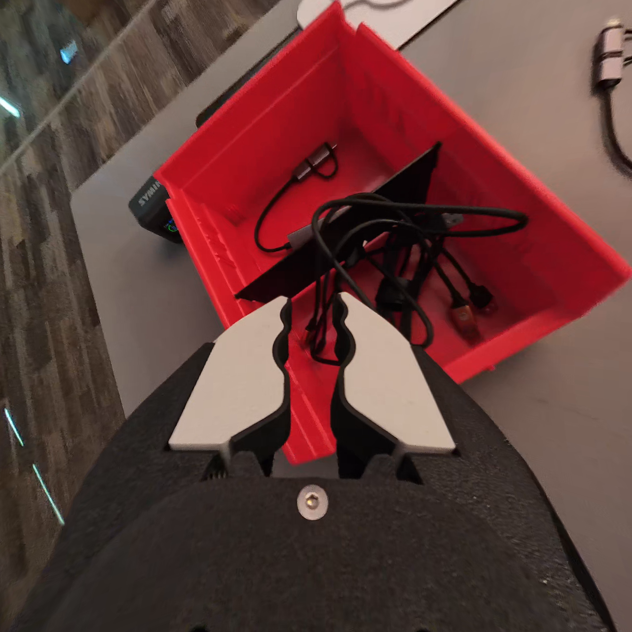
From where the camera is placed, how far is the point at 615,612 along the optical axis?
18.6 cm

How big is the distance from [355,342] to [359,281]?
18.7 cm

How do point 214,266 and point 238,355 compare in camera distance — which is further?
point 214,266

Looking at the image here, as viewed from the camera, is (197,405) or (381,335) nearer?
(197,405)

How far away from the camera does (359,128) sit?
29.5 cm

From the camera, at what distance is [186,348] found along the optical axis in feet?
1.105

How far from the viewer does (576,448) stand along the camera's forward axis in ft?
0.671

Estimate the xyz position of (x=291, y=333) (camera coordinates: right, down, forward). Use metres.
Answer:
(-0.026, 0.019, 0.285)

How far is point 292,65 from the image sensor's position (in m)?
0.229

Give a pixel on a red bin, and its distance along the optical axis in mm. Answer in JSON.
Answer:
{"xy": [393, 113], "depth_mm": 225}

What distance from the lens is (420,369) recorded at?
0.084 m

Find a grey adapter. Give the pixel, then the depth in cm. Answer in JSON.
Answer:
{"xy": [320, 155], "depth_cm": 30.3}

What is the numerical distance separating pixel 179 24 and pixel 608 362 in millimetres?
2542

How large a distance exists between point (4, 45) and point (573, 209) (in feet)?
15.068

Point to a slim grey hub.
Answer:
(302,234)

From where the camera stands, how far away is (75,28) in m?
2.073

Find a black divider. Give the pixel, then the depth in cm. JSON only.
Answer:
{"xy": [403, 184], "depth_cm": 21.1}

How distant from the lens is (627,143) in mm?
221

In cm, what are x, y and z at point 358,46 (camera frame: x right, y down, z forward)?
(3.4, -21.7, 21.4)

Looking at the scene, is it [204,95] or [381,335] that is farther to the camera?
[204,95]

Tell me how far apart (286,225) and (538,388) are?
28.9cm
